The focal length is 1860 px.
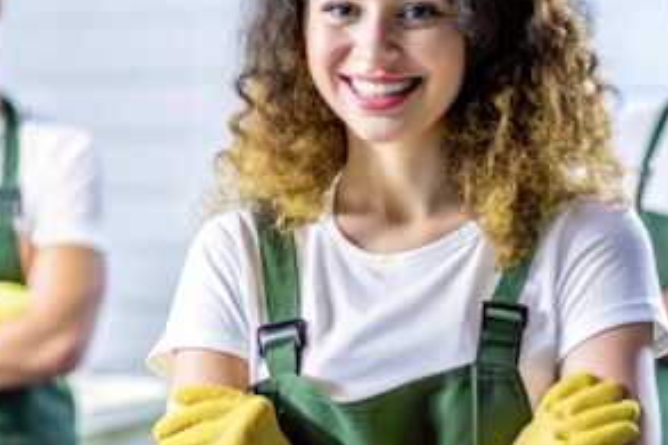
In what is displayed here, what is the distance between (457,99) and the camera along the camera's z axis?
74.8 inches

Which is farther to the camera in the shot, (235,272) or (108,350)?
(108,350)

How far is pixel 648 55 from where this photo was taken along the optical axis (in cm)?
435

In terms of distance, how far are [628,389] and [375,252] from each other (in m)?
0.28

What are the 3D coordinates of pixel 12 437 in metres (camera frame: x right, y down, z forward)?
(-0.54, 0.36, 3.14)

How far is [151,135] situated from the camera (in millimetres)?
4986

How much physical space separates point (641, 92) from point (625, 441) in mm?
2732

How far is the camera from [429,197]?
1891mm

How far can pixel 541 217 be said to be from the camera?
1.84 meters

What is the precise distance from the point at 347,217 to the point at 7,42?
3.47m

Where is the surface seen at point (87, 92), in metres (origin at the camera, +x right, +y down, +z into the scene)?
(-0.68, -0.36, 5.09)

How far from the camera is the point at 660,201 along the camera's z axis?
2.85m

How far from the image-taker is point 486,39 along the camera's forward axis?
72.8 inches

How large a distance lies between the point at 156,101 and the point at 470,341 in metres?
3.27

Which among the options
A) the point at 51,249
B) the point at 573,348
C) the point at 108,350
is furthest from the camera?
the point at 108,350

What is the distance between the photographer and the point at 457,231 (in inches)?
72.8

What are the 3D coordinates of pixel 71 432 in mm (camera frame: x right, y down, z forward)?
(-461, 369, 3265)

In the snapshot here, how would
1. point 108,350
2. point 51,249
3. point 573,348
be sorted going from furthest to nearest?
point 108,350
point 51,249
point 573,348

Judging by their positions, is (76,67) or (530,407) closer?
(530,407)

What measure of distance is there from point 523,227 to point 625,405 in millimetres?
207

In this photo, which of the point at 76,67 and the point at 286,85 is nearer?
the point at 286,85

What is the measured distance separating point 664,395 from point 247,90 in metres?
1.04

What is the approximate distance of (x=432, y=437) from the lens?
1.81m
